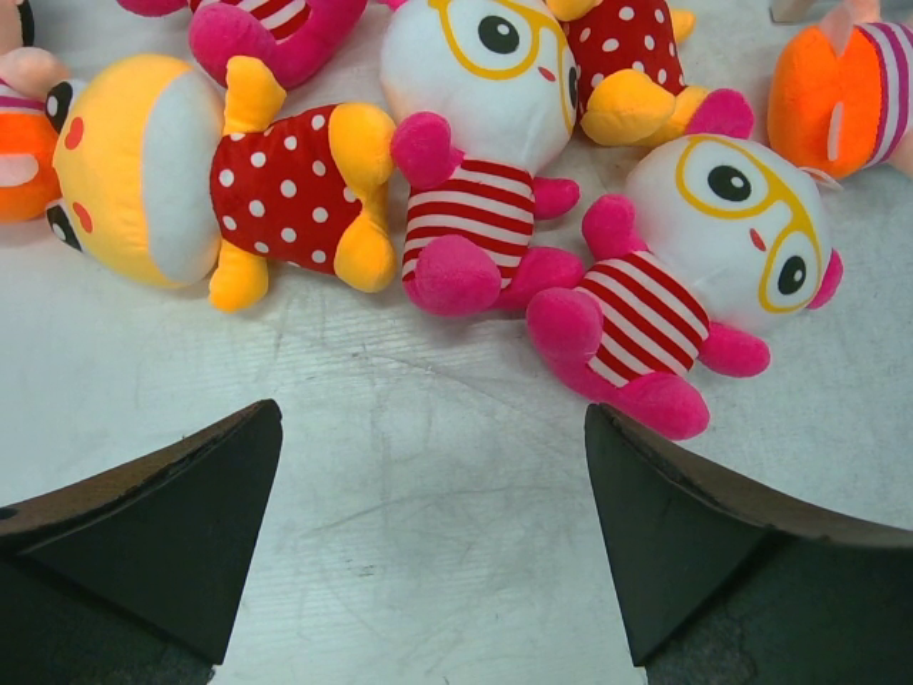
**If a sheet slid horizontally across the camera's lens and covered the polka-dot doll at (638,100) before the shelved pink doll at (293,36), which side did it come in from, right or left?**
right

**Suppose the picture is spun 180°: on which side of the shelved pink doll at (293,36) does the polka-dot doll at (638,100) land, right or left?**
left

